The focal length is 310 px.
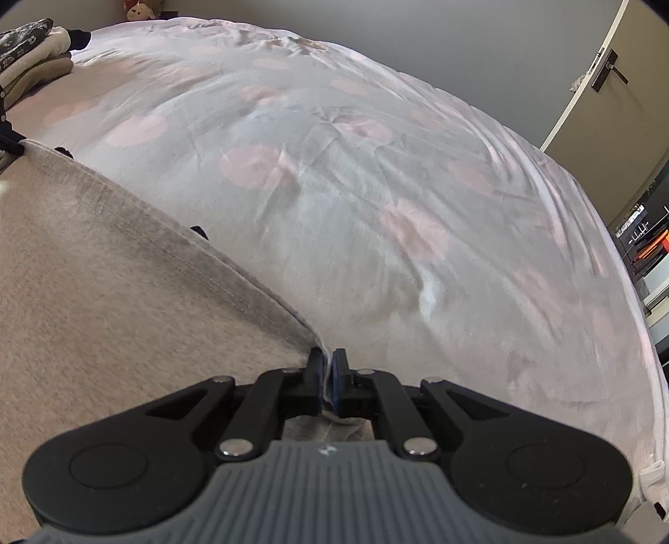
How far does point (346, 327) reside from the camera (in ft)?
0.63

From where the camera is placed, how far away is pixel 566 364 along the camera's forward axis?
22.6cm

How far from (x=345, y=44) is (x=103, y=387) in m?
1.69

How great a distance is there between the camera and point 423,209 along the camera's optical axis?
0.29m

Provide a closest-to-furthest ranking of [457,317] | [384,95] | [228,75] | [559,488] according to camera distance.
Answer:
[559,488]
[457,317]
[228,75]
[384,95]

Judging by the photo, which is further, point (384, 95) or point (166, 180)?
point (384, 95)

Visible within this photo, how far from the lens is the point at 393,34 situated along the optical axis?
1143mm

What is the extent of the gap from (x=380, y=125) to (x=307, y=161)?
0.17 meters

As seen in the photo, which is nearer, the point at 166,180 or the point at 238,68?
the point at 166,180

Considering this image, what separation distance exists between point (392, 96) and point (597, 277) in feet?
1.55

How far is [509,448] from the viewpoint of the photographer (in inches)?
1.97

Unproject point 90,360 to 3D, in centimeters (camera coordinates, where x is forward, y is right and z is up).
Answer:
(11.4, -11.4, -3.8)

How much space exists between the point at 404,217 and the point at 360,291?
0.10 m

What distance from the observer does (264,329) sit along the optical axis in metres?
0.15

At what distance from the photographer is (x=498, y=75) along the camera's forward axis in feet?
3.58

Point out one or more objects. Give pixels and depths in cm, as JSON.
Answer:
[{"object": "bedsheet", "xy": [376, 201], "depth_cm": 27.3}]

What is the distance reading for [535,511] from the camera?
0.03 meters

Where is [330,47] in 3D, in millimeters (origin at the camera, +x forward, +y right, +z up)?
(679, 4, 635)
